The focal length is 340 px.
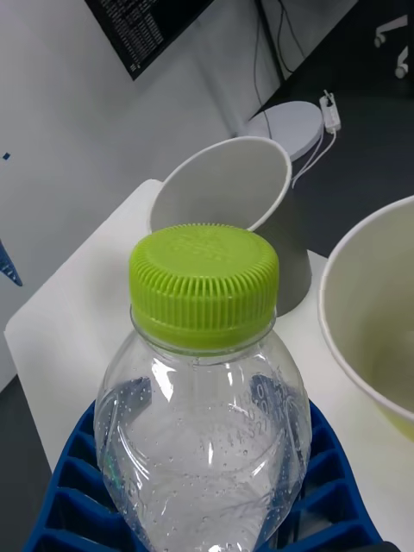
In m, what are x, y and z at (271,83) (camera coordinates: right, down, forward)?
(0.452, -1.301, 2.235)

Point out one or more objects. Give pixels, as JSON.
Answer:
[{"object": "lime-green cap", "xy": [205, 284]}]

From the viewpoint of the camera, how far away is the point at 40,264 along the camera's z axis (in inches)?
68.99

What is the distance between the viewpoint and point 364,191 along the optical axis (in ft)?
5.050

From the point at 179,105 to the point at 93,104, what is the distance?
501 millimetres

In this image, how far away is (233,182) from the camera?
543 millimetres

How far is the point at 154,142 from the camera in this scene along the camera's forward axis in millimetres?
1870

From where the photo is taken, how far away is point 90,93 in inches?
61.16

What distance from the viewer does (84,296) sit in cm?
84.6

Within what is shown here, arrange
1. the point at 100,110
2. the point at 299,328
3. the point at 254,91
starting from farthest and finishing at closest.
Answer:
the point at 254,91 > the point at 100,110 > the point at 299,328

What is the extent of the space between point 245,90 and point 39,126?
1.283m

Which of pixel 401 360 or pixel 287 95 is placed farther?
pixel 287 95

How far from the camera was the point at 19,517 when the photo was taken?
1.440 m

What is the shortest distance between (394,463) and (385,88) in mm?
2083

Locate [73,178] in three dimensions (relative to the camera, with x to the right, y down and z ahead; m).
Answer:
(-0.641, -0.494, 1.672)

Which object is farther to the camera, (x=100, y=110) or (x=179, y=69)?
(x=179, y=69)

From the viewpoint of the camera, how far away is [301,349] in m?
0.515

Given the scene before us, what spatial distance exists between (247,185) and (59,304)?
593 mm
